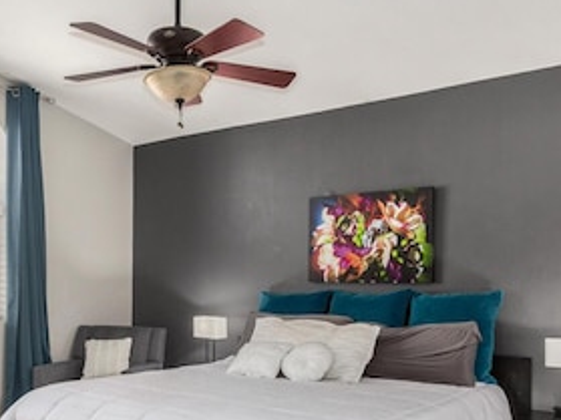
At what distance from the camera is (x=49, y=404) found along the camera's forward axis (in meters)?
2.86

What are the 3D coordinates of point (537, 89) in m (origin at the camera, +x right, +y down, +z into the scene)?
(1.51, -0.70, 3.97)

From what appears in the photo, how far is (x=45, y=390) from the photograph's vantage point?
9.88 ft

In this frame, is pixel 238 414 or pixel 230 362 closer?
pixel 238 414

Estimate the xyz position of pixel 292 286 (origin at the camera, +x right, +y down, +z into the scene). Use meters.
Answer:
(0.08, 0.59, 4.81)

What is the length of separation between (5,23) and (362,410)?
3252mm

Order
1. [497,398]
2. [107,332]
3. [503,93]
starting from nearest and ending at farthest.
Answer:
1. [497,398]
2. [503,93]
3. [107,332]

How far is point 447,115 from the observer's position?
4.29 meters

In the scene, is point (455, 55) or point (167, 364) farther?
point (167, 364)

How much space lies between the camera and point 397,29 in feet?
12.2

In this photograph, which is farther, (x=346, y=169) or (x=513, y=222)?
(x=346, y=169)

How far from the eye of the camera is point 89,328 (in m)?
5.14

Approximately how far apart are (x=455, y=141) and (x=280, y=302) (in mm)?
1599

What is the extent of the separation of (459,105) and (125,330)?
9.88ft

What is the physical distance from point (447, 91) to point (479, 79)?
0.22 m

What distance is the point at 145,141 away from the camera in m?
5.84

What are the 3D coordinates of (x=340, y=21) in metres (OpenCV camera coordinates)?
(0.32, -1.03, 3.69)

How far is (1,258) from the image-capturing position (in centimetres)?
481

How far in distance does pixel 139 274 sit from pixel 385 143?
8.53ft

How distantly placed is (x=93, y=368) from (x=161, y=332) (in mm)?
598

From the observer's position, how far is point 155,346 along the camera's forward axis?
4.95m

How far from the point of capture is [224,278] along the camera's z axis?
5.20m

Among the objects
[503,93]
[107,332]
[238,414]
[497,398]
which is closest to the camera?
[238,414]
